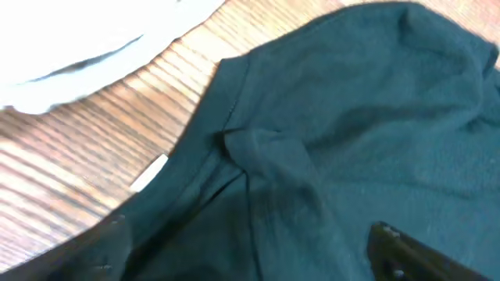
Say whether the arm needs to shift left or right to align with the small white tag. The answer is left.
How deep is the small white tag relative to the fingertips, in the gripper's pointing direction? Approx. 0.058 m.
